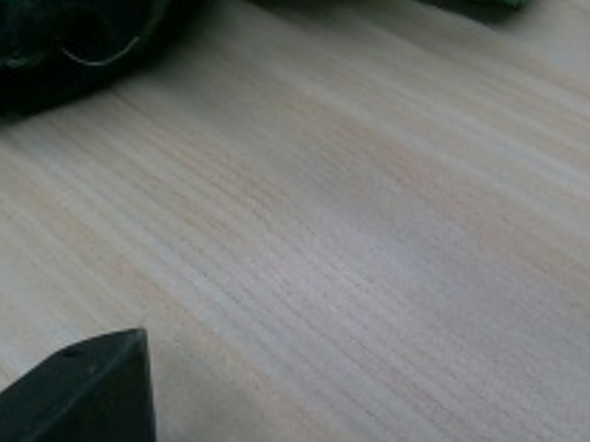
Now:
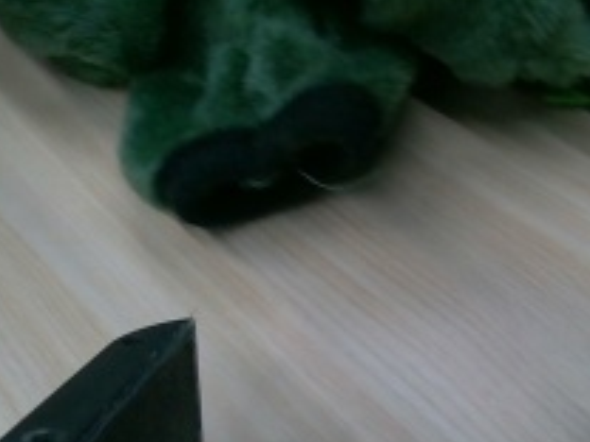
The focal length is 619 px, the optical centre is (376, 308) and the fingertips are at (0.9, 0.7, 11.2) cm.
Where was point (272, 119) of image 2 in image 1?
out of view
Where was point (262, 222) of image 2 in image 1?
[48, 115]
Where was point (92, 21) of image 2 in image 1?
out of view
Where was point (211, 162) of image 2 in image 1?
out of view
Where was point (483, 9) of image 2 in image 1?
out of view
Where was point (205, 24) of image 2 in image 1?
out of view
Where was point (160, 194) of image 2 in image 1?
out of view
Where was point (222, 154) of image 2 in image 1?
out of view
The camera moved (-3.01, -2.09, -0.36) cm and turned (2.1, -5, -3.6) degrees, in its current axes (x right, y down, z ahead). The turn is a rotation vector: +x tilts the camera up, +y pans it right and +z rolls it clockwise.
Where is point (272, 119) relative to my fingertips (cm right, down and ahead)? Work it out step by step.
Match in image 1: out of view, so can't triangulate
Estimated depth ≈ 12.3 cm
Right of the camera = (x − centre x) × depth / focal length = (272 − 376) × 12.3 / 619 = -2.1 cm
Down from the camera = (y − centre y) × depth / focal length = (119 − 308) × 12.3 / 619 = -3.8 cm
Offset = (right, down, depth) − fingertips = (-2.1, -3.8, 12.3) − (0.9, 0.7, 11.2) = (-3.0, -4.5, 1.1) cm
Between the fingers? no
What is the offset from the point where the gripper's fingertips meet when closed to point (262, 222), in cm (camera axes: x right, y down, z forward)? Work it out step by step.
Match in image 1: (48, 115)
Lens distortion: small
With the camera's turn undone = (48, 115) rotated by (-2.1, 5, 3.6) degrees = (129, 129)
Parallax in x = 129 − 262 = -133 px
Pixels from centre = 129 − 376 = -247 px
Depth = (focal length × move right − pixels from centre × move ahead) / parallax = (619 × (-3.01) − (-247) × (-0.36)) / (-133) = (-1863.19 − 88.92) / (-133) = -1952.11 / (-133) = 14.7 cm
Right of the camera = (x − centre x) × depth / focal length = (262 − 376) × 14.7 / 619 = -2.7 cm
Down from the camera = (y − centre y) × depth / focal length = (222 − 308) × 14.7 / 619 = -2.0 cm
Offset = (right, down, depth) − fingertips = (-2.7, -2.0, 14.7) − (0.9, 0.7, 11.2) = (-3.6, -2.7, 3.5) cm
Between the fingers? no
